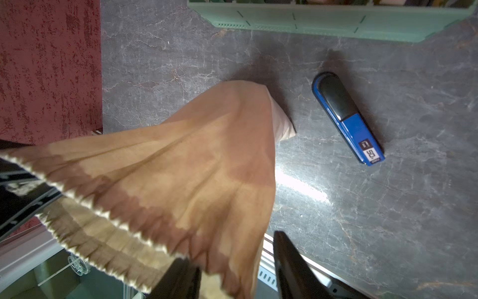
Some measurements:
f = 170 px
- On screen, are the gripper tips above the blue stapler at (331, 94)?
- no
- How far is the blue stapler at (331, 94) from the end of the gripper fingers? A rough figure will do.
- 9 in
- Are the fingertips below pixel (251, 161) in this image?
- yes
